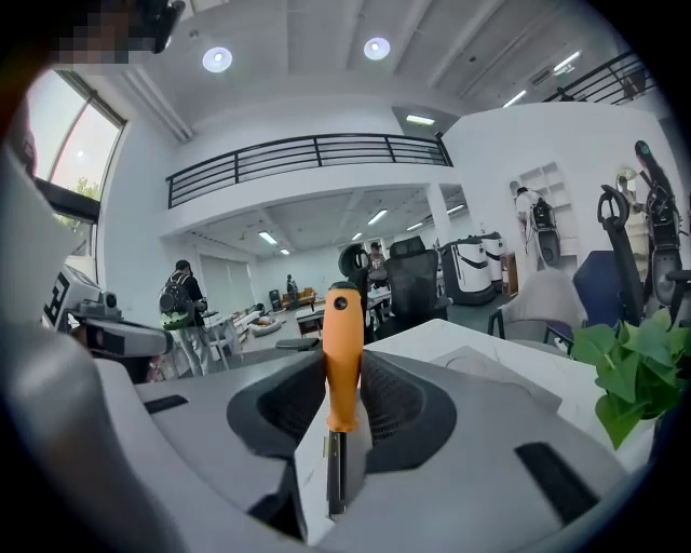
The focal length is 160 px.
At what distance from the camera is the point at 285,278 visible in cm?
564.5

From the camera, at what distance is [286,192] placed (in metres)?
2.369

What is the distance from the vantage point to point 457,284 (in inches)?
91.81

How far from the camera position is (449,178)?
2.933m

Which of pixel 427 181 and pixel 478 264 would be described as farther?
pixel 427 181

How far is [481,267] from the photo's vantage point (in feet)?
6.758

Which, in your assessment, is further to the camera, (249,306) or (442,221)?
(249,306)

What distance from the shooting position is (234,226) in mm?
3334

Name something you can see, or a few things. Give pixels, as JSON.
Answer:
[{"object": "orange handle", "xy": [342, 355]}]

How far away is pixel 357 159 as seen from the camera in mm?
2762

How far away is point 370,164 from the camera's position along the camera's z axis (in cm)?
262.3

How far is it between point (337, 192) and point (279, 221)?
206.5 centimetres

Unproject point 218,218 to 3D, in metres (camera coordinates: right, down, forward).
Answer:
(-2.206, -0.947, 2.309)

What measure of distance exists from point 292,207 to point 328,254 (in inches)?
109.49

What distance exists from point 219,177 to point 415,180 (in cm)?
369.3

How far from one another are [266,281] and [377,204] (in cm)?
450.5

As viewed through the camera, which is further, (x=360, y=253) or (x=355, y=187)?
(x=355, y=187)

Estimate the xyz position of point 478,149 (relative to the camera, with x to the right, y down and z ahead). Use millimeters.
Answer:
(2593, -2433, 2187)
